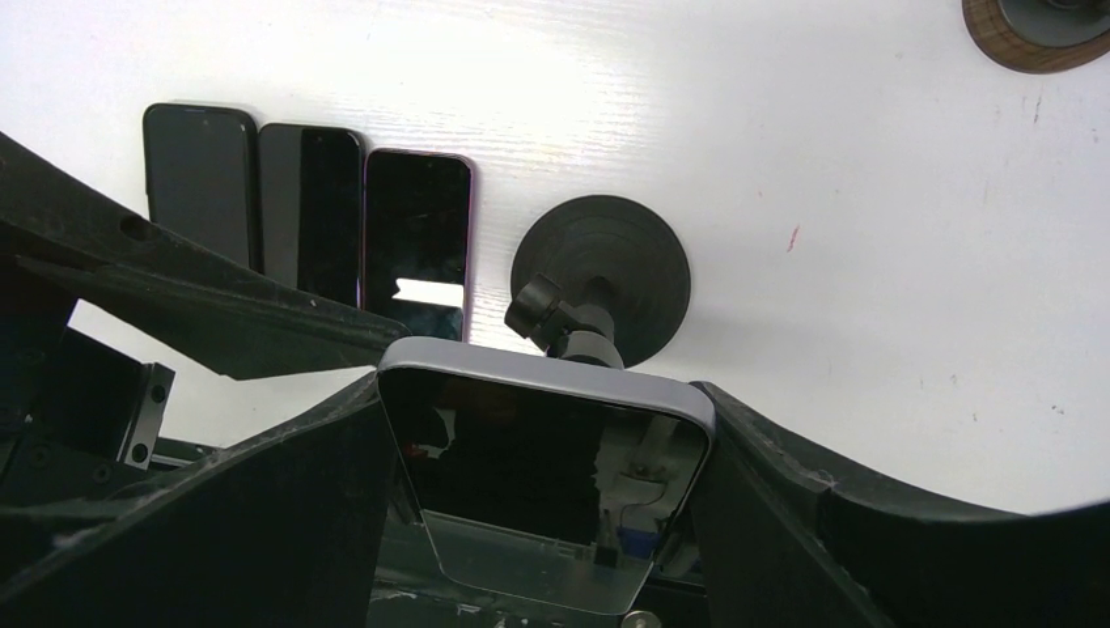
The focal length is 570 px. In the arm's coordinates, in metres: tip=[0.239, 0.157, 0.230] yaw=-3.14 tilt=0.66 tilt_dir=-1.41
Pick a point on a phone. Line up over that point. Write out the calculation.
Phone: pixel (198, 138)
Where the gripper would land: (541, 381)
Offset right in the image ≈ -0.252 m
Offset up in the image ≈ 0.078 m
Image right, in the arm's axes = (cos(yaw), sin(yaw)) = (cos(-3.14), sin(-3.14)) = (-1.000, -0.002)
Image up, in the arm's axes = (-sin(yaw), cos(yaw)) = (0.002, -1.000)
Move = offset right × image right + offset up × image up = -0.252 × (-1.000, -0.002) + 0.078 × (0.002, -1.000) = (0.252, -0.077) m
Goal = tip + move = (0.239, 0.157) + (0.252, -0.077) = (0.491, 0.080) m
Distance to move = √(0.252² + (-0.077)²) = 0.264 m
Lined up to begin with (within 0.02 m)? 0.264 ≥ 0.02, so no
